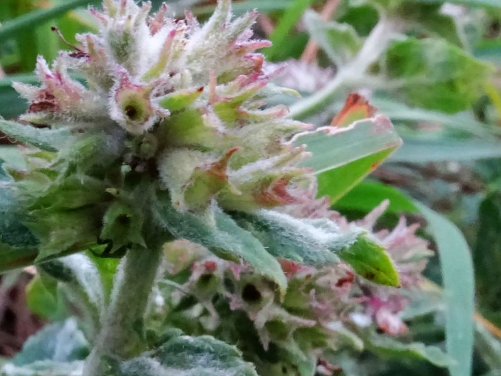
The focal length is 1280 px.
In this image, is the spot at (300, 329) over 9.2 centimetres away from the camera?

Yes

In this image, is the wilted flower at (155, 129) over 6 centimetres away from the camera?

Yes

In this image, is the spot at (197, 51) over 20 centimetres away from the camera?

No

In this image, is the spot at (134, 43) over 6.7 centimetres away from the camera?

Yes

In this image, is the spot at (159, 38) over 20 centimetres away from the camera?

No

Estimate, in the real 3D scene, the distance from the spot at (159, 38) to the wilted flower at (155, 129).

9 millimetres

